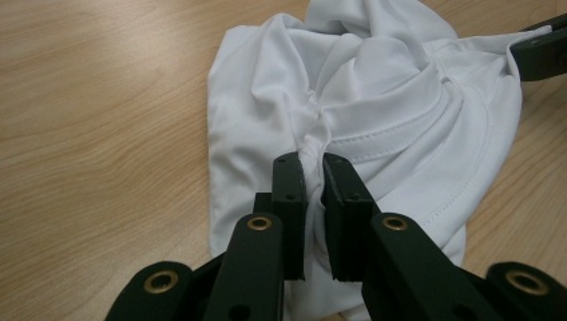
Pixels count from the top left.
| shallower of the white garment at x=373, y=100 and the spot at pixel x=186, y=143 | The white garment at x=373, y=100. |
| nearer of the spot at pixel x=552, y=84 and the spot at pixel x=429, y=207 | The spot at pixel x=429, y=207. |
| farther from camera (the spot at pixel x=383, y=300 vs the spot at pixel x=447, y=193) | The spot at pixel x=447, y=193. |
